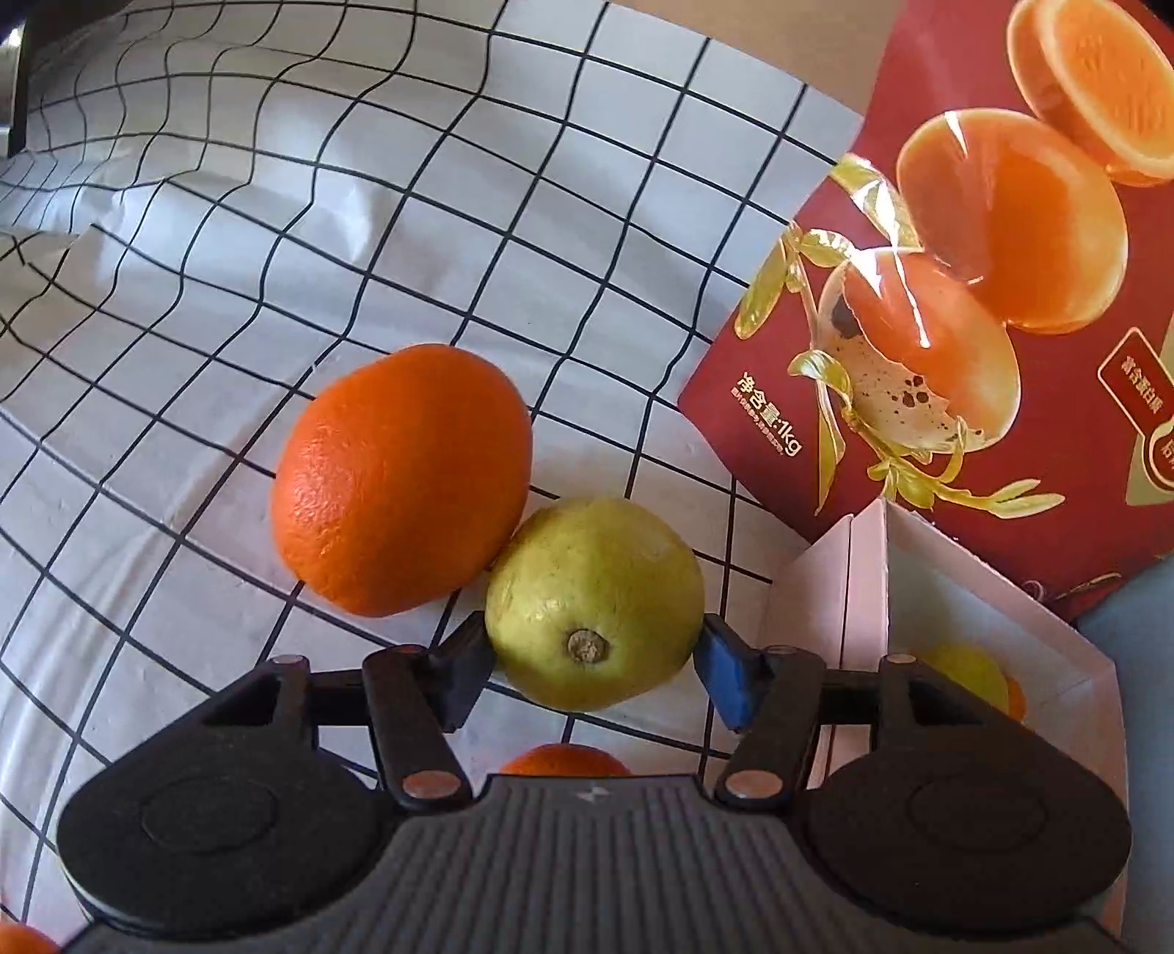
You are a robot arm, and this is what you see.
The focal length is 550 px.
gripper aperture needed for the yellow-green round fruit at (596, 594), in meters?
0.052 meters
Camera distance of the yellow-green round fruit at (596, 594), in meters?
0.122 meters
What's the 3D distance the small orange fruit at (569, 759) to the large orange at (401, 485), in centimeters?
7.7 centimeters
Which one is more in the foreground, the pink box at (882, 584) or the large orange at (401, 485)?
The large orange
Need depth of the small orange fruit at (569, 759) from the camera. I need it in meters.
0.123 meters
